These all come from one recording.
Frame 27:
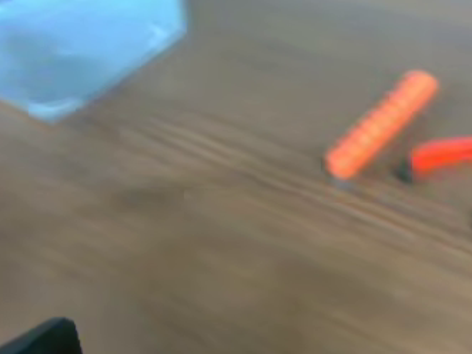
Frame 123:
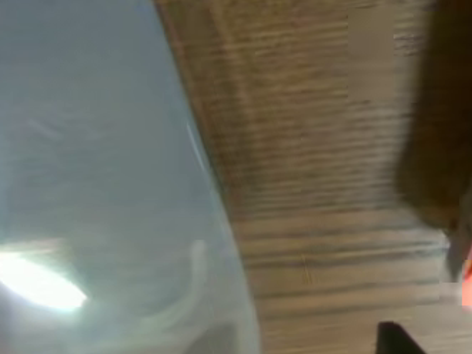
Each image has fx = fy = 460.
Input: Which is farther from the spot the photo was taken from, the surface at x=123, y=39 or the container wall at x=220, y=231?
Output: the container wall at x=220, y=231
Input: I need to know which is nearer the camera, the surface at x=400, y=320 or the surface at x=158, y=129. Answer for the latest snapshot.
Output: the surface at x=158, y=129
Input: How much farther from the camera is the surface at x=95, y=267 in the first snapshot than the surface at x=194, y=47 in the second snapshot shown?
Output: 182 mm
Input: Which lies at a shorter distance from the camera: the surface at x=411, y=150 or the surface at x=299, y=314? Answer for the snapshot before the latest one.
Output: the surface at x=299, y=314
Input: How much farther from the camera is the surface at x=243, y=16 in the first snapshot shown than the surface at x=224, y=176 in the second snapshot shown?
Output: 365 mm
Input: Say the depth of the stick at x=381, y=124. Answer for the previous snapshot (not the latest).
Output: 309 mm
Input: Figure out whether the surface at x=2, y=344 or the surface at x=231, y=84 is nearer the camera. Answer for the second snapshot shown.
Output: the surface at x=231, y=84
